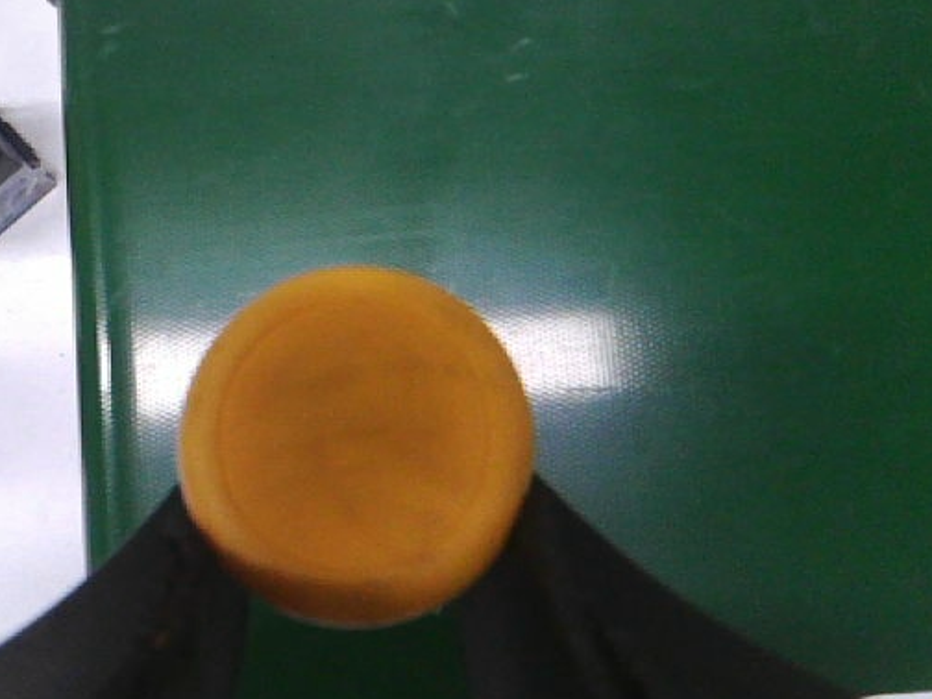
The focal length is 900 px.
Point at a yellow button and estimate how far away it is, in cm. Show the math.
Position in the image: (357, 426)
Opposite edges: (232, 320), (482, 570)
Apparent size = sqrt((482 - 232)^2 + (570 - 320)^2) = 354 px
Real size: about 3.8 cm
Distance from the camera = focal length * real size / apparent size = 900 * 3.8 / 354 = 9.7 cm
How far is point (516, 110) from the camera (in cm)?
17.9
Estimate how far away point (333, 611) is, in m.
0.09
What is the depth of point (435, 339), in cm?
9.9
